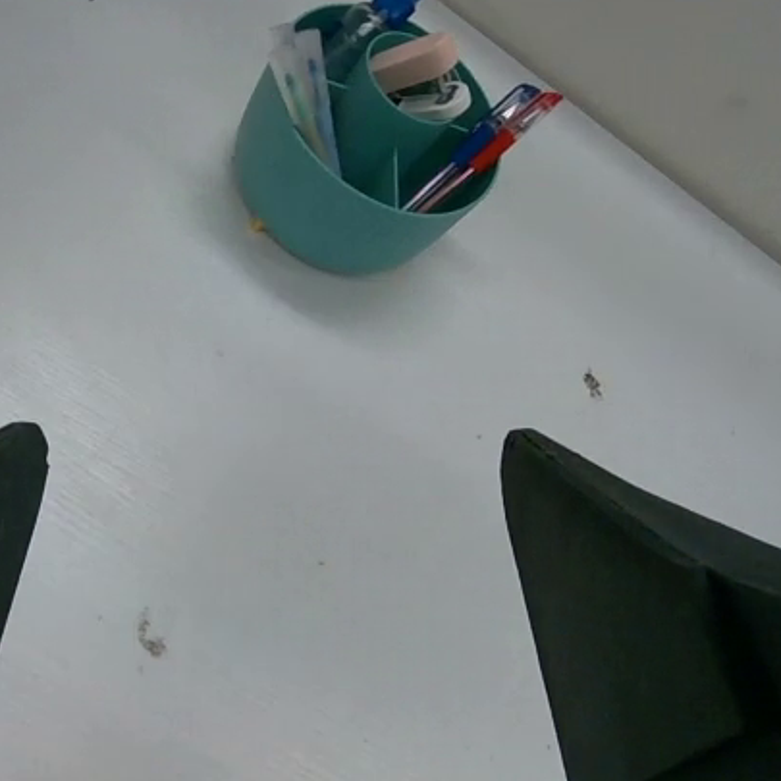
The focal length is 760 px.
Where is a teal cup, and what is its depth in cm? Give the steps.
Position in the image: (346, 224)
Endpoints: (242, 194), (472, 126)
Apparent size = √((472 − 242)² + (194 − 126)²) = 240 px
True size ≈ 14.0 cm
Distance = focal length × true size / apparent size = 760 × 14.0 / 240 = 44.3 cm
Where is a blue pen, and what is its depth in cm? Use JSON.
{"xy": [508, 108], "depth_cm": 42.5}
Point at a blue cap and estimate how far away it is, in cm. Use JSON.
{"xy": [396, 2], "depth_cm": 43.0}
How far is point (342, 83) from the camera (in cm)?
41.9
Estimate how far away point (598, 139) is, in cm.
62.9
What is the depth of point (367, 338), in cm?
46.7
